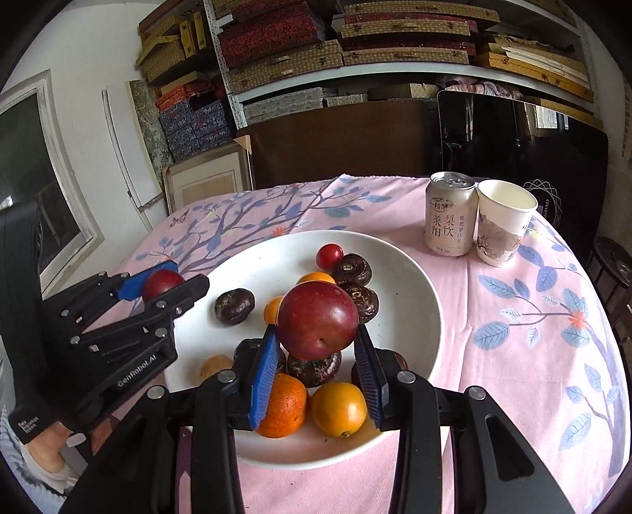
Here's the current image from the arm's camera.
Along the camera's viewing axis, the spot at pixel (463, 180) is 9.1 inches out.
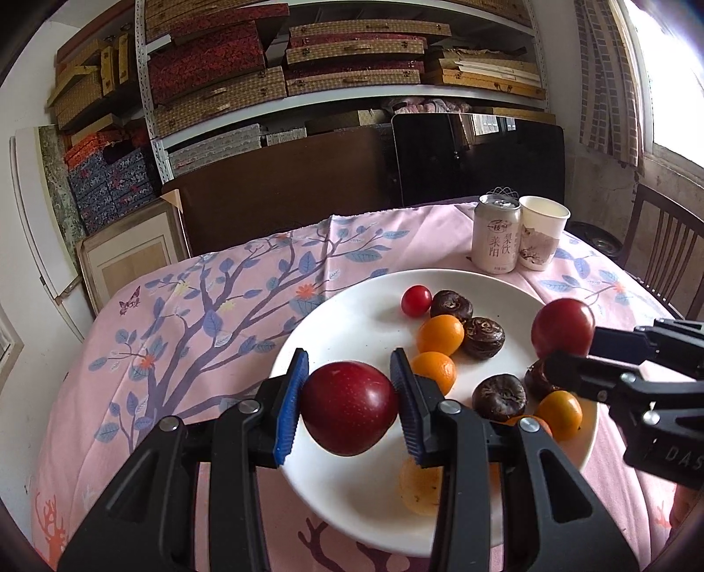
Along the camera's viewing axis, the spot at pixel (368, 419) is 3.4 inches out.
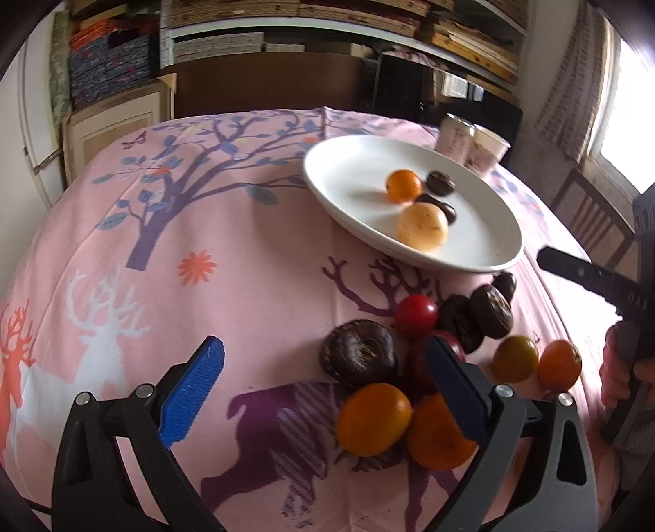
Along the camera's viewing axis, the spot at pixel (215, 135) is 14.0 inches out.
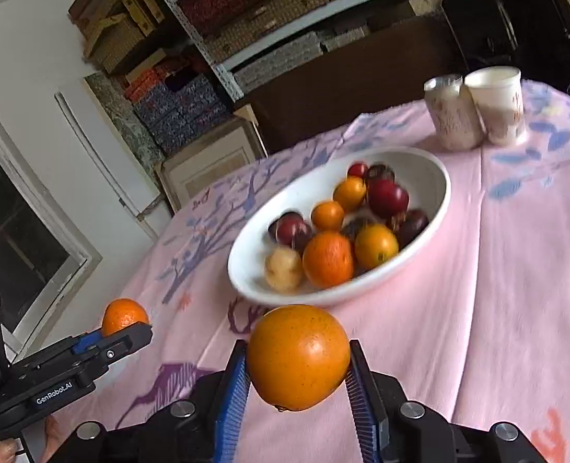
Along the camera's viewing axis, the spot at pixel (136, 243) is 60.2 inches out.
